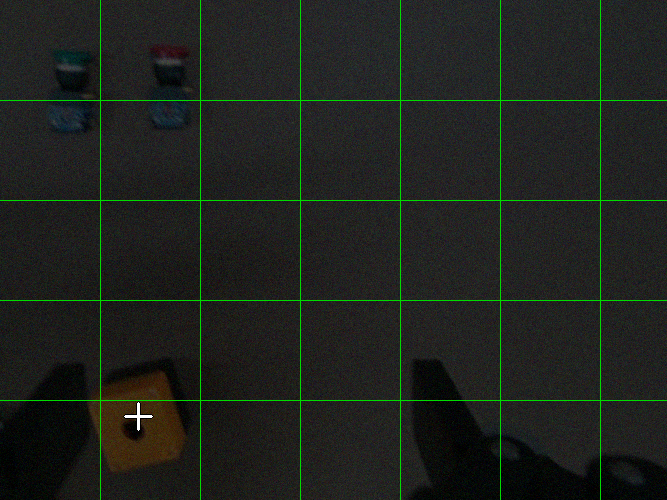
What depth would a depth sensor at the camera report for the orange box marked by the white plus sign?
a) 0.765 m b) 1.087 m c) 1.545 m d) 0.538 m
d) 0.538 m
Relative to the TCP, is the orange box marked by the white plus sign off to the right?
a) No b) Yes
a) No
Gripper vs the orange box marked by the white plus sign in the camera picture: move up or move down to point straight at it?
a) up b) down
b) down
